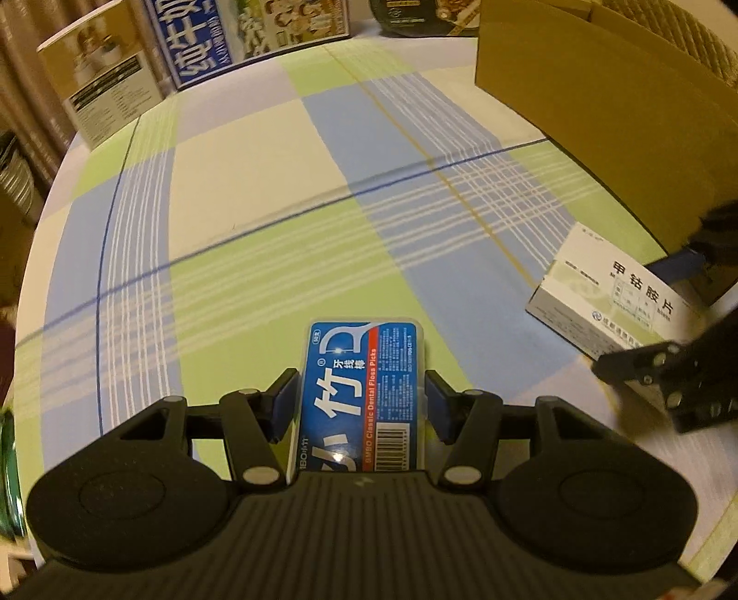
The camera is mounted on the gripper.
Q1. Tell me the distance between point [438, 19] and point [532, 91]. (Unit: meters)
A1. 0.271 meters

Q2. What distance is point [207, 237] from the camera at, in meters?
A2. 0.232 meters

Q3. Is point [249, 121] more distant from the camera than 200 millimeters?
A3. yep

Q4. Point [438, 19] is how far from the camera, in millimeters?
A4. 395 millimeters

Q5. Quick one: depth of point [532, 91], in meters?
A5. 0.257 meters

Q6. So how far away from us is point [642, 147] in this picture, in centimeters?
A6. 17.7 centimeters

